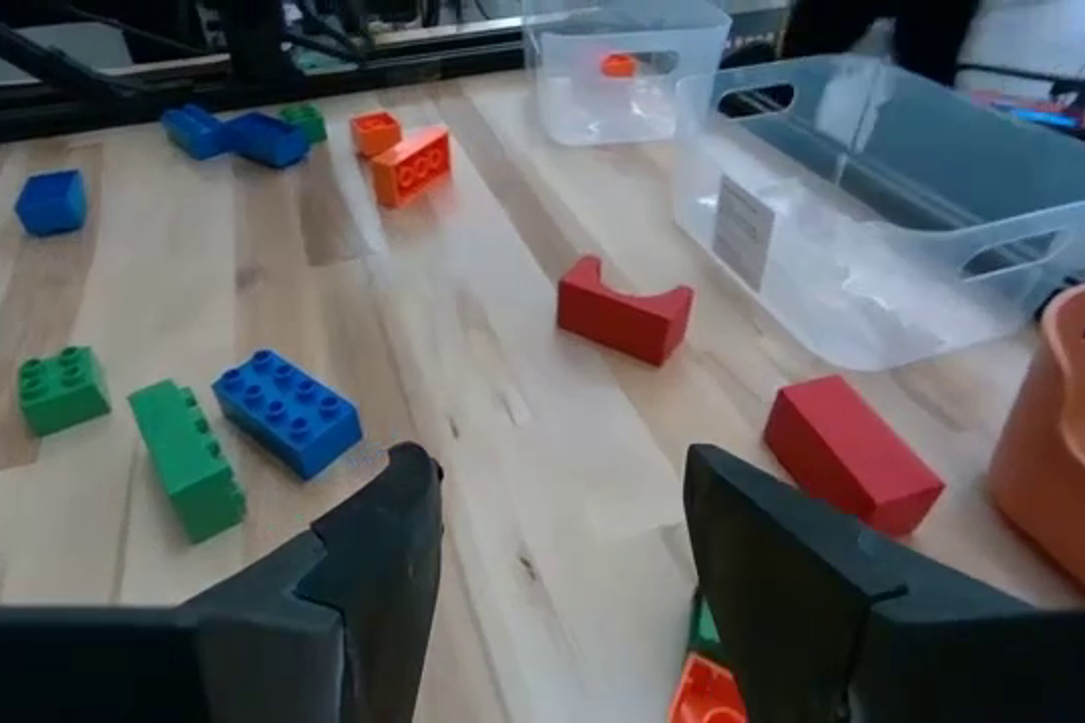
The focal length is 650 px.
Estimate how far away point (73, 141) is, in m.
0.556
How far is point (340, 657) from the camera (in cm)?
6.3
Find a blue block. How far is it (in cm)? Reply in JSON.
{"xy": [49, 207], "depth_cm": 42.2}
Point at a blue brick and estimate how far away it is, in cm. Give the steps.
Pixel: (294, 414)
Endpoints: (262, 443), (312, 380)
Span in the image = √((312 - 262)² + (443 - 380)²) = 80 px
Actual span ≈ 3.4 cm
Depth = focal length · actual span / span in the image = 650 · 3.4 / 80 = 27.6 cm
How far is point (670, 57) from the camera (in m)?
0.473
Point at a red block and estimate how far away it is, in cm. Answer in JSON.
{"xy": [846, 460], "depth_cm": 23.7}
